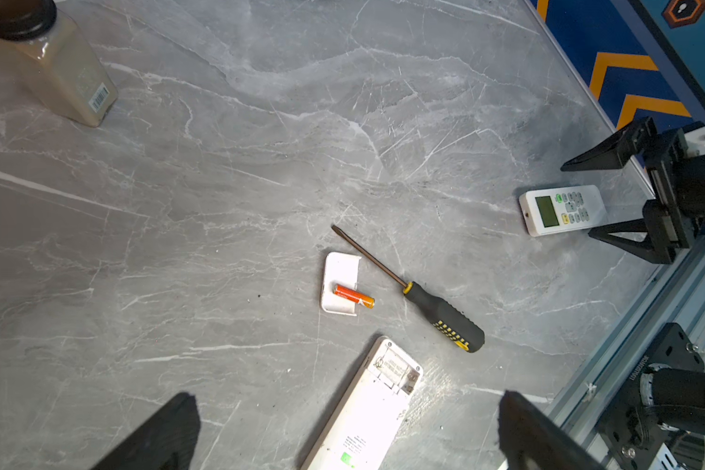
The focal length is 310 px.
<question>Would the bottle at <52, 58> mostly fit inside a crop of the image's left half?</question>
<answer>Yes</answer>
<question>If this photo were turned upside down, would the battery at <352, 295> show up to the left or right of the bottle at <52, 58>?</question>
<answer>Left</answer>
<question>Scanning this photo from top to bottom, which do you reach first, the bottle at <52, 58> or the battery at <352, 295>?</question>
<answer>The bottle</answer>
